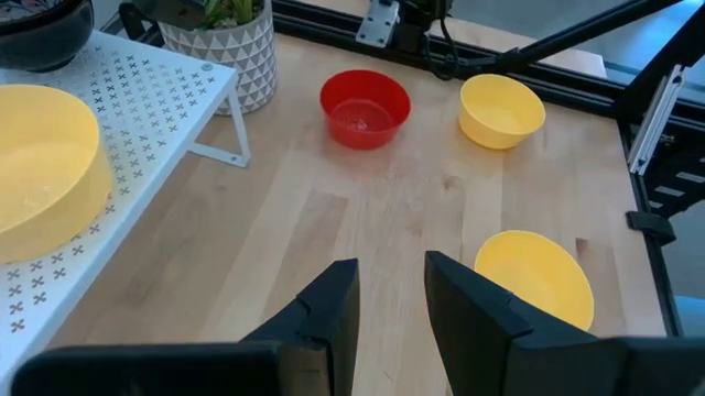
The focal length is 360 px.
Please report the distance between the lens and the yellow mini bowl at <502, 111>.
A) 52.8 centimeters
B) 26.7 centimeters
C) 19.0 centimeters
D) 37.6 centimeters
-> A
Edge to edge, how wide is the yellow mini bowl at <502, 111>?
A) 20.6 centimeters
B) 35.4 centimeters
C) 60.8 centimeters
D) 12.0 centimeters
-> D
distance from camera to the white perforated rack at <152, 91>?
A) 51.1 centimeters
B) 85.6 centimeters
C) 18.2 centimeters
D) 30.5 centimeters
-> D
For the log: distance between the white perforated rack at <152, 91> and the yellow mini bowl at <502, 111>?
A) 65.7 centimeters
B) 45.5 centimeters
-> B
